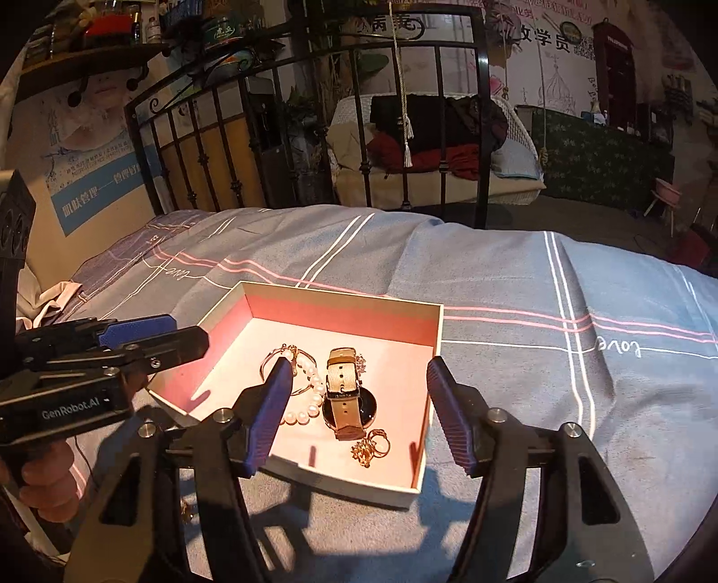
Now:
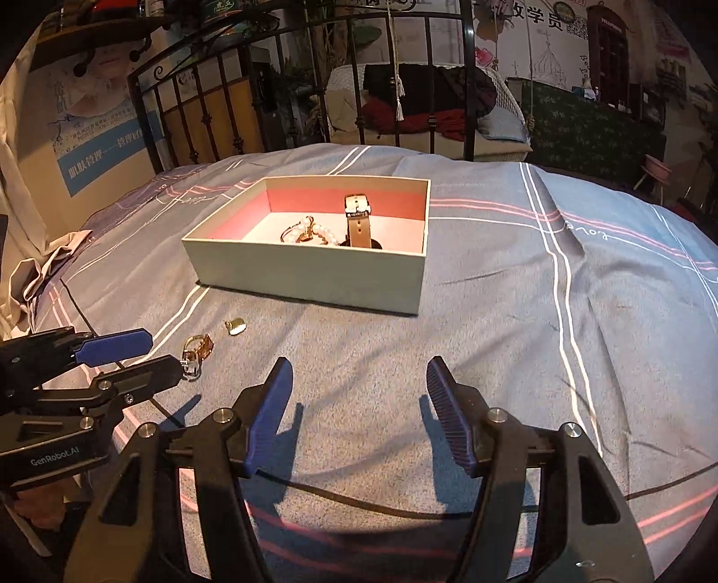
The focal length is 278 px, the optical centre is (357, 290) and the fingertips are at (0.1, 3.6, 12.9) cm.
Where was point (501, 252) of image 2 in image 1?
[521, 405]
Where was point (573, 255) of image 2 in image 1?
[601, 397]
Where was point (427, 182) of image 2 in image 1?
[438, 306]
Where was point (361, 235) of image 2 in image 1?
[347, 416]
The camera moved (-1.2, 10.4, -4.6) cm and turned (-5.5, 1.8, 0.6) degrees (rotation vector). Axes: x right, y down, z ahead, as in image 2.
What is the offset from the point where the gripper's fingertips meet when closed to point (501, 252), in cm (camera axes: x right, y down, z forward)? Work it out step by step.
In image 1: (521, 405)
Lens distortion: too large to triangulate
Estimated depth ≈ 22.9 cm
Right of the camera ≈ 13.3 cm
Down from the camera ≈ -3.5 cm
Offset = (right, down, depth) − fingertips = (13.3, -3.5, 22.9) − (0.1, 3.6, 12.9) = (13.2, -7.1, 10.0) cm
Between the fingers? no
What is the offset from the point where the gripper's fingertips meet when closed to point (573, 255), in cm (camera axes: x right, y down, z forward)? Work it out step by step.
In image 1: (601, 397)
Lens distortion: too large to triangulate
Estimated depth ≈ 20.4 cm
Right of the camera ≈ 20.7 cm
Down from the camera ≈ -3.3 cm
Offset = (right, down, depth) − fingertips = (20.7, -3.3, 20.4) − (0.1, 3.6, 12.9) = (20.6, -6.9, 7.5) cm
Between the fingers? no
